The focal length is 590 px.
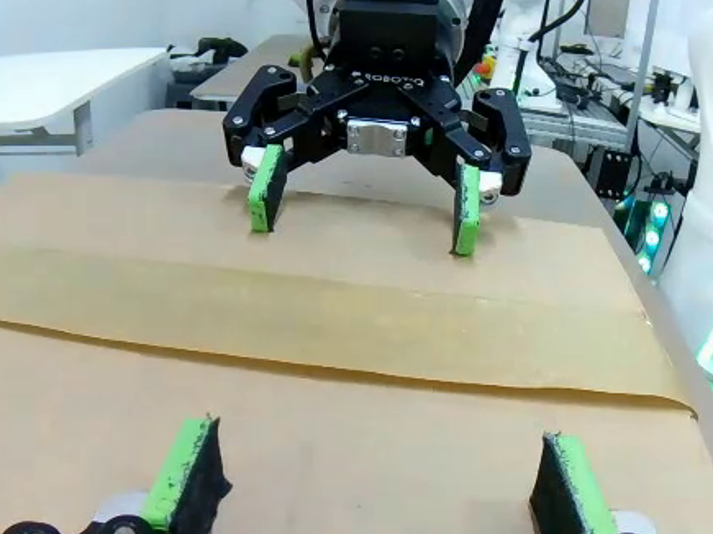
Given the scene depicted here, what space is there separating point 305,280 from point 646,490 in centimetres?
14.6

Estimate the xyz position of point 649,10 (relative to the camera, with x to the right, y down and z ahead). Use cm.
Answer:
(80.5, -71.4, 140.0)

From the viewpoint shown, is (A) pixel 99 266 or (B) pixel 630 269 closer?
(A) pixel 99 266

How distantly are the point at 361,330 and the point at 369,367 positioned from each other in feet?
0.068

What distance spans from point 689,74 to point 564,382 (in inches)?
69.83

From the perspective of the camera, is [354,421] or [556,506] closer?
[556,506]

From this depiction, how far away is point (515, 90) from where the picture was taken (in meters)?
1.506

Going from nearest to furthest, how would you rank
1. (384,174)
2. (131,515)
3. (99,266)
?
(131,515) → (99,266) → (384,174)

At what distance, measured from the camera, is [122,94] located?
2501 millimetres

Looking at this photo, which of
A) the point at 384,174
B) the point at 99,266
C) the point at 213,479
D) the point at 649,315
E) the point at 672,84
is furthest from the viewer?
the point at 672,84

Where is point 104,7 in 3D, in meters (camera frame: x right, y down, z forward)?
(-1.067, -1.120, 2.223)

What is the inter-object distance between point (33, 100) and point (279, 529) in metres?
0.977

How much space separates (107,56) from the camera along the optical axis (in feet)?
3.920

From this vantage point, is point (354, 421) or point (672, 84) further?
point (672, 84)

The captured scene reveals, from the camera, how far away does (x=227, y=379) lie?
0.182 m

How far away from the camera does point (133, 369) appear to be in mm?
183

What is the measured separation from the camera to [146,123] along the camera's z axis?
753mm

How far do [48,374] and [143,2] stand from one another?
2.939 metres

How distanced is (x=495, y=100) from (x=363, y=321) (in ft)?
0.490

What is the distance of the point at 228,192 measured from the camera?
0.296 meters

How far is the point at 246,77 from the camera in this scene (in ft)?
5.536

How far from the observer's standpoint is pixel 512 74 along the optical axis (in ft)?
4.966

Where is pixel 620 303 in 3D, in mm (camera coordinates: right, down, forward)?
(111, 15, 233)
